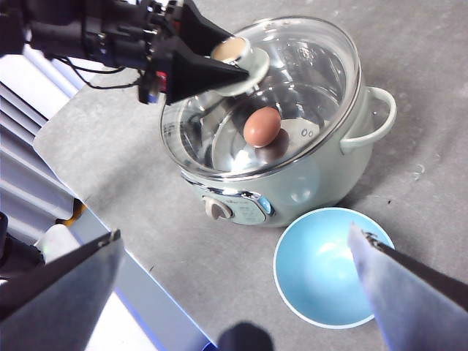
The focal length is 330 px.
Must the jaws be moved left so they line up with the steamer at (322, 169)? (Y/N) Answer: N
Along the tool's pointing axis, how far past the tip is the lid at (308, 65)? [inches] Tell me briefly. Answer: About 13 in.
In gripper-forward terms, how far away is the brown egg at (262, 126) from the tips? [inches] Tell me briefly. Answer: Still 12 in.
How far off is the steamer at (322, 169) from whoever took this picture? [inches] Tell me briefly. Answer: About 13 in from the camera.
How far left or right should I steer the arm to line up with the lid at (308, 65)? [inches] Tell me briefly. Answer: Approximately 3 in right.
Is the brown egg at (262, 126) positioned to the left or right of the gripper in this frame? Tell me briefly. Answer: Looks like right.
How far is the lid at (308, 65) displaced vertically from the end effector's aim, in the end effector frame? [inches] Tell me briefly. Answer: Go 2 in up.
